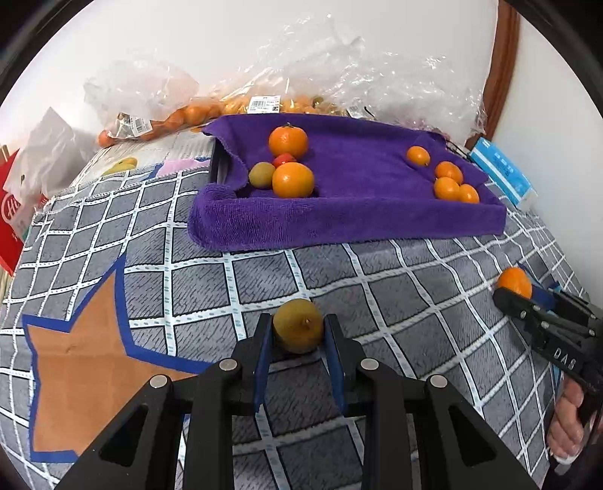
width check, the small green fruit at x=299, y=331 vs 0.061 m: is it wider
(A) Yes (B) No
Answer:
B
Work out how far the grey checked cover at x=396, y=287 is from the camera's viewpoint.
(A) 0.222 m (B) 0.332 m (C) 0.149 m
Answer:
C
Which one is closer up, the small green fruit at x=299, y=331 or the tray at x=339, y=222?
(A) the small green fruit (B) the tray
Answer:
A
